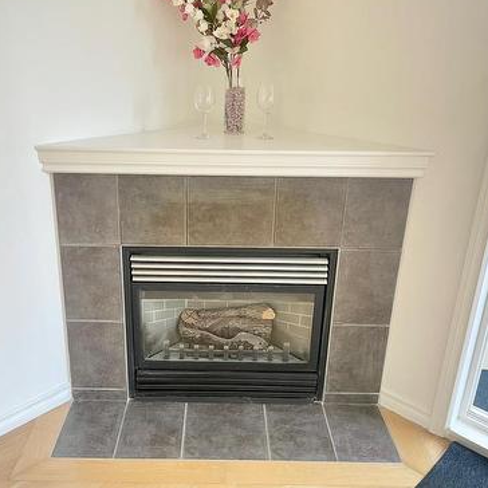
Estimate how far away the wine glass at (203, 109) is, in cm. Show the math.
Opposite edges: (203, 87), (203, 139)
Actual size ≈ 20.1 cm
Size in the image = 139 - 87 = 52 px
Focal length ≈ 500 px
Depth = focal length × actual size / size in the image = 500 × 20.1 / 52 = 193.3 cm
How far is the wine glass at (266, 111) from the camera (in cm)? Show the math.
Opposite edges: (265, 83), (265, 140)
Actual size ≈ 22.1 cm
Size in the image = 140 - 83 = 57 px
Depth = focal length × actual size / size in the image = 500 × 22.1 / 57 = 193.9 cm
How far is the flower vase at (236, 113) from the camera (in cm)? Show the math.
Opposite edges: (235, 86), (235, 134)
Actual size ≈ 19.4 cm
Size in the image = 134 - 86 = 48 px
Depth = focal length × actual size / size in the image = 500 × 19.4 / 48 = 202.1 cm
